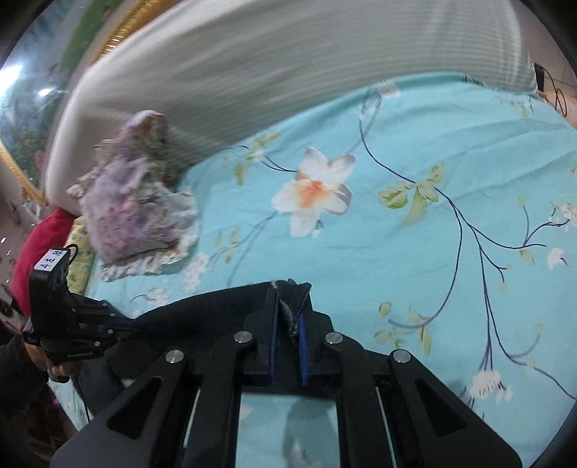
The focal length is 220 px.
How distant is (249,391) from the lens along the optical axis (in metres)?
0.161

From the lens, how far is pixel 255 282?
228mm

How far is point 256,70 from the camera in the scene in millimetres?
249

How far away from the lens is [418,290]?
0.470ft

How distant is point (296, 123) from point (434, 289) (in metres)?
0.256

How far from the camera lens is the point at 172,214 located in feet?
1.102

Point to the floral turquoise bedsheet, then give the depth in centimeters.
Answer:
[415, 251], 15.9 centimeters

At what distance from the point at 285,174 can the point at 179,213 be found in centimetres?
19.2

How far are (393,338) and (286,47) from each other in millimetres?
355

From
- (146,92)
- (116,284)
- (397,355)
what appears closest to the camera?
(397,355)

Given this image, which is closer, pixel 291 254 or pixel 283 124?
pixel 291 254

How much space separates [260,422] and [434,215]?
233 millimetres

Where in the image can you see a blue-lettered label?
(53, 262)

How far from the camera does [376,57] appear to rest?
211 millimetres

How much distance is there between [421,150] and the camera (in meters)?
0.187

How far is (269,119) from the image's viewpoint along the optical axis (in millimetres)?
300

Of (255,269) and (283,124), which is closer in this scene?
(255,269)

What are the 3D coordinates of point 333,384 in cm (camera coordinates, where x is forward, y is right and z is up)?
(6.3, 1.6, -5.0)

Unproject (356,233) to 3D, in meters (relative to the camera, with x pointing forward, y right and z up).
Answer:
(0.196, 0.064, 0.005)
